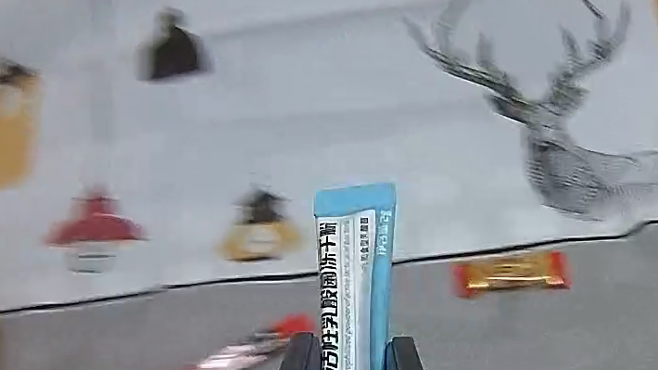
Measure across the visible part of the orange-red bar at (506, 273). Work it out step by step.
Actual size ≈ 7.6 cm
Opposite edges: (453, 279), (567, 268)
Size in pixels = sqrt((567 - 453)^2 + (279 - 268)^2) = 115 px
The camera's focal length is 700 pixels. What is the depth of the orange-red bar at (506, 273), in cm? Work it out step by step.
Distance from the camera = focal length * actual size / size in pixels = 700 * 7.6 / 115 = 46.3 cm
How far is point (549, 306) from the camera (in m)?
0.413
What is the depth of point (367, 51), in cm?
54.8
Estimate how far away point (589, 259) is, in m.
0.442
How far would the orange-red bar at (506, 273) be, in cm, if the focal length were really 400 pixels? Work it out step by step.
Distance from the camera = focal length * actual size / size in pixels = 400 * 7.6 / 115 = 26.4 cm
